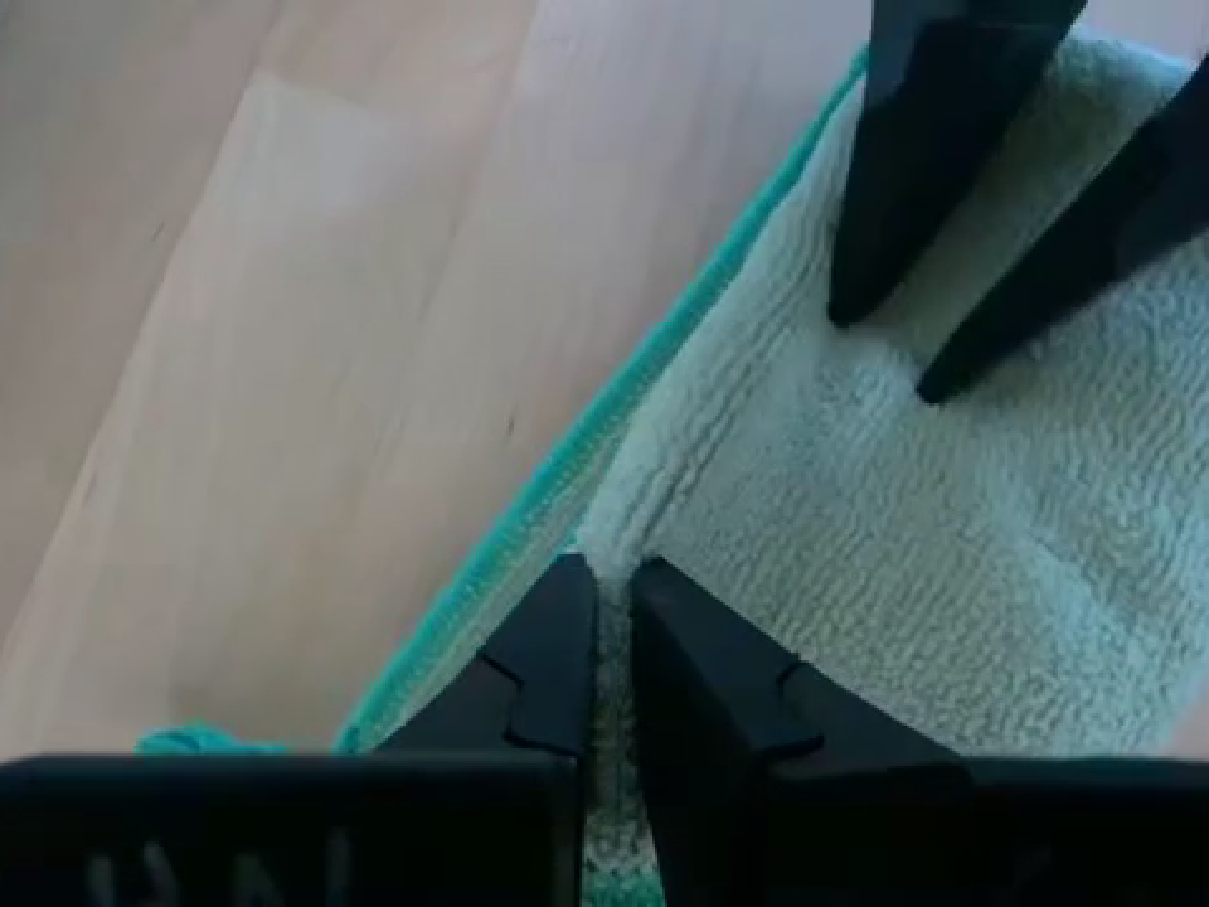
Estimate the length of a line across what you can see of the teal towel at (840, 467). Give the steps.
True span ~ 10.1 cm
Edge pixels: (663, 329), (1169, 724)
Apparent span = sqrt((1169 - 663)**2 + (724 - 329)**2) = 642 px
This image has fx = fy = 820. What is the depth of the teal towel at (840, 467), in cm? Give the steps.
Distance = focal length * true span / apparent span = 820 * 10.1 / 642 = 12.9 cm
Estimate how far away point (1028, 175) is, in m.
0.132
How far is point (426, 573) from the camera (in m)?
0.142
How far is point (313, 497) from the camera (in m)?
0.143
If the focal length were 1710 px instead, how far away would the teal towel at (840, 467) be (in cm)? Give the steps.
Distance = focal length * true span / apparent span = 1710 * 10.1 / 642 = 26.9 cm
